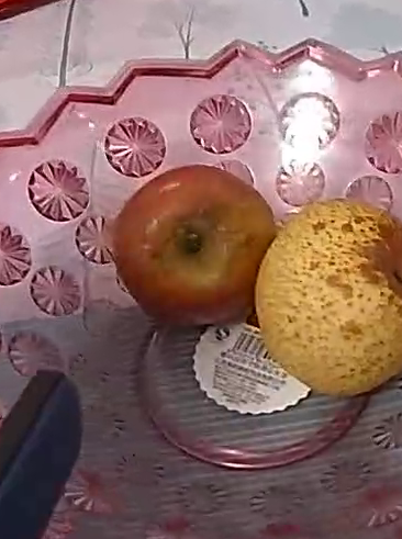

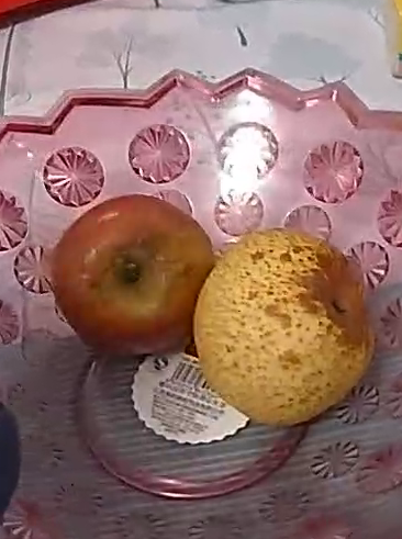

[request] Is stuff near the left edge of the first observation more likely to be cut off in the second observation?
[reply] yes
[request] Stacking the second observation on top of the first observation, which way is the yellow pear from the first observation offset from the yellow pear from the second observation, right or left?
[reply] right
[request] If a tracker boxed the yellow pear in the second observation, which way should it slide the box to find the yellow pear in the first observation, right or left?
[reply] right
